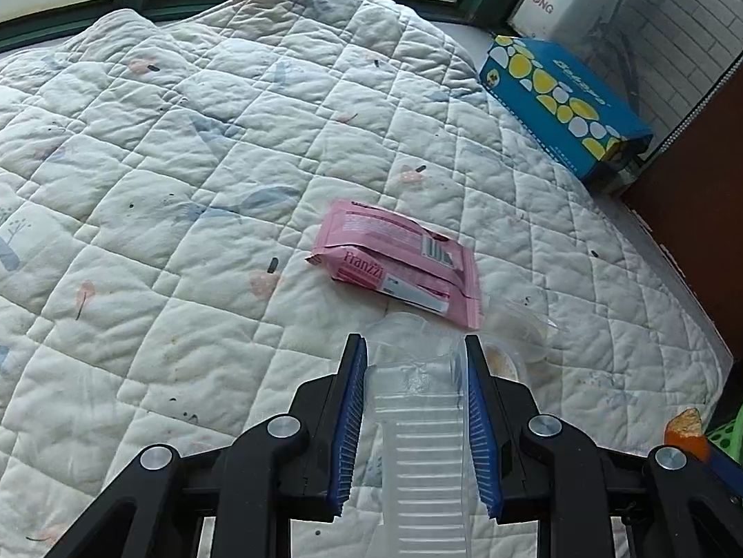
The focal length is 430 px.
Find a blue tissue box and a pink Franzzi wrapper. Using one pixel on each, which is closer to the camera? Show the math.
Blue tissue box: pixel (580, 121), depth ≈ 47.2 cm
Pink Franzzi wrapper: pixel (369, 246), depth ≈ 29.6 cm
Comparison: 29.6 < 47.2
Closer to the camera: pink Franzzi wrapper
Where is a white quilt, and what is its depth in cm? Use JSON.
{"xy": [85, 231], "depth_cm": 23.6}
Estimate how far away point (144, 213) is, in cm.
26.6
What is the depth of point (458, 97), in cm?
51.9
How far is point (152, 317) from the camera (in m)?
0.228
